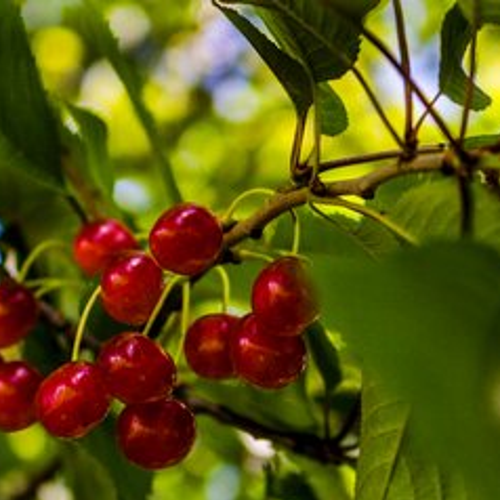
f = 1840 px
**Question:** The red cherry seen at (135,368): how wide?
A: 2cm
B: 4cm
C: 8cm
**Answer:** A

